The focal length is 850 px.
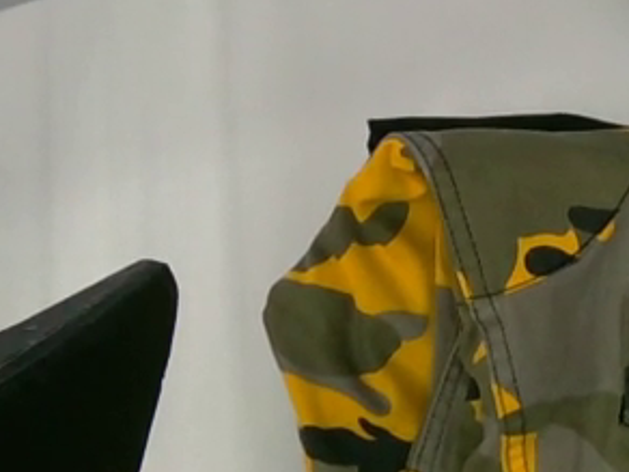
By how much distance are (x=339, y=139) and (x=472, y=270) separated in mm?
292

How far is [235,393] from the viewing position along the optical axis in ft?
1.808

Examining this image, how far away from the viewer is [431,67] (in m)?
0.584

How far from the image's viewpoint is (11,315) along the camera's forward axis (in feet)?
2.081

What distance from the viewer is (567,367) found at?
1.063 feet

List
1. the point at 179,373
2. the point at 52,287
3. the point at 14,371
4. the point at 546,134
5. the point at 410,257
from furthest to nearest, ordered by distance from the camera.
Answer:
the point at 52,287 > the point at 179,373 > the point at 410,257 > the point at 546,134 > the point at 14,371

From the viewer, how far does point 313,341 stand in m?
0.368

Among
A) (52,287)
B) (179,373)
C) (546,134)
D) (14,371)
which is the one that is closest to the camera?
(14,371)

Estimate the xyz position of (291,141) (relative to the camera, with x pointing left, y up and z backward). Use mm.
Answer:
(15, 68, -603)

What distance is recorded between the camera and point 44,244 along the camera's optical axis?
2.125 feet

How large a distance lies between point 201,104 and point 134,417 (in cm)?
52.5

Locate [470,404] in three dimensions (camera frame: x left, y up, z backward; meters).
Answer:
(-0.068, -0.072, -0.367)

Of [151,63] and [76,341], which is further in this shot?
[151,63]

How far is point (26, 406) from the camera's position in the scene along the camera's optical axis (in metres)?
0.103

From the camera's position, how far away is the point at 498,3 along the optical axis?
584 mm

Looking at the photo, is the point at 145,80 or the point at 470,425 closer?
the point at 470,425

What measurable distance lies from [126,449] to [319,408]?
0.789 ft

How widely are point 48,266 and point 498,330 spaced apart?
1.353 feet

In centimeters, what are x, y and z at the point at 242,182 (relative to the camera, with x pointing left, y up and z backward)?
(4.9, 3.9, -60.6)

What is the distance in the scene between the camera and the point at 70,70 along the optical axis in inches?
27.67

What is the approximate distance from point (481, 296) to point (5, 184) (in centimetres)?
47.7

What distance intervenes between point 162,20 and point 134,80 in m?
0.056
